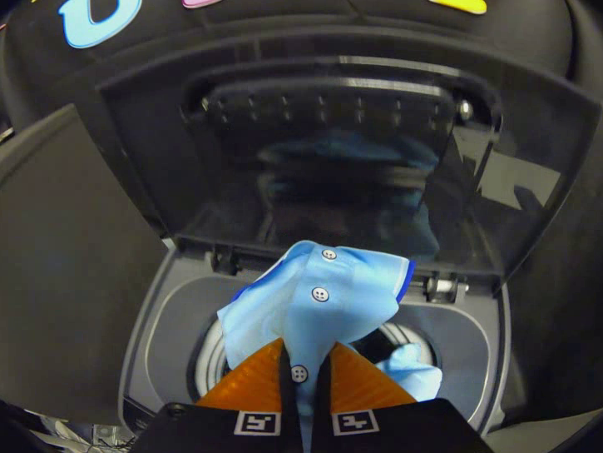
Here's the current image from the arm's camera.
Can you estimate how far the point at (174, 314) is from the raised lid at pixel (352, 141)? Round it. 0.27 m
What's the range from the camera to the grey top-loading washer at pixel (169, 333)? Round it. 0.26 m
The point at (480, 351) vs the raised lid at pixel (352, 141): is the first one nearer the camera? no
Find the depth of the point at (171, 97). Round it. 0.15 m
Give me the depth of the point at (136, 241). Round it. 0.28 m
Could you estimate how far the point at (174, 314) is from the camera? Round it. 0.27 m
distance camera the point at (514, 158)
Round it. 0.13 m
